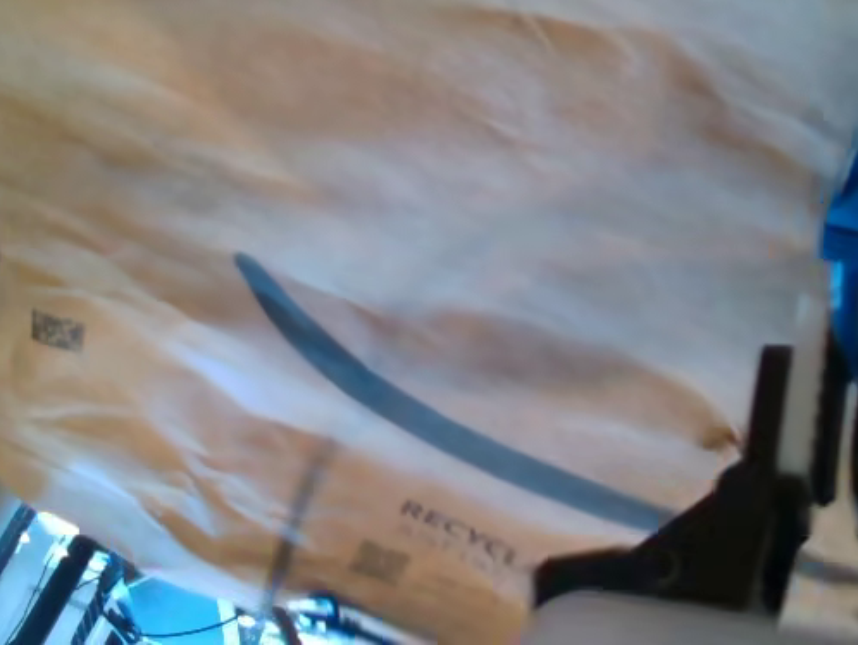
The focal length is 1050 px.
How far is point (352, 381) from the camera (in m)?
0.376
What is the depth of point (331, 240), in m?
0.324
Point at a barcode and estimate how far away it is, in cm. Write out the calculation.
Location: (379, 563)
Opposite edges: (355, 554), (404, 571)
Span in pixels = √((404 - 355)² + (571 - 554)²) = 52 px
Physical span ≈ 2.3 cm
Depth = focal length · physical span / span in pixels = 1050 · 2.3 / 52 = 46.4 cm
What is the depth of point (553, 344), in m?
0.333
